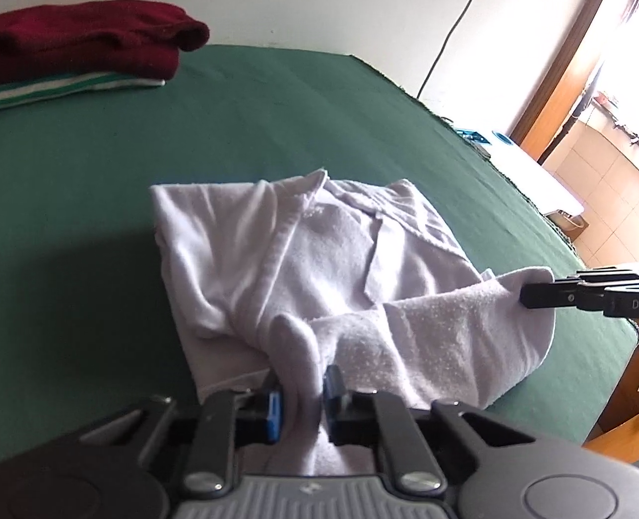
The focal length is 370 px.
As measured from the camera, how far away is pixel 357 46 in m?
0.74

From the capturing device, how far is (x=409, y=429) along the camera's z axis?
75mm

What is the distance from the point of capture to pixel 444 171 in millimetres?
473

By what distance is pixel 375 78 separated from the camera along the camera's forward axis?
680 mm

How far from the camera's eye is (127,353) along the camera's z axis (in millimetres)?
182

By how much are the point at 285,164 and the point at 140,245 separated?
17.3cm

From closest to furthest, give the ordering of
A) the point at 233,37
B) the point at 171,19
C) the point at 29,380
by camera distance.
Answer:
the point at 29,380 → the point at 171,19 → the point at 233,37

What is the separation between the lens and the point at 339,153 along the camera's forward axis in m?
0.41

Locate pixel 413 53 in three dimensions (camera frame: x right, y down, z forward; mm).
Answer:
(236, -524, 808)

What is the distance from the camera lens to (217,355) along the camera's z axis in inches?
6.89

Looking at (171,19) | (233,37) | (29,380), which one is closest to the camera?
(29,380)

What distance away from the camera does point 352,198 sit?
258 mm

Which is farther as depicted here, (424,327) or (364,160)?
(364,160)

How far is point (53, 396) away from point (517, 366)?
10.94 inches

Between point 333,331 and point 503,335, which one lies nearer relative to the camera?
point 333,331

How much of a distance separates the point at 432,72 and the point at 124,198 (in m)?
0.90

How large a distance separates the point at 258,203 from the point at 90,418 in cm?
15.8

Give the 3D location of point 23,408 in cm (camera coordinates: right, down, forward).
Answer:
(-15.8, 7.6, 13.6)

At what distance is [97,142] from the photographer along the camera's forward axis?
0.30 metres

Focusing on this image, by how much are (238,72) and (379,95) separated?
0.827 ft

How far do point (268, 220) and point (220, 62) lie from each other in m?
0.43

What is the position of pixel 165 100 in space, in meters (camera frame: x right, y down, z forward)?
(-0.182, -0.192, 0.384)
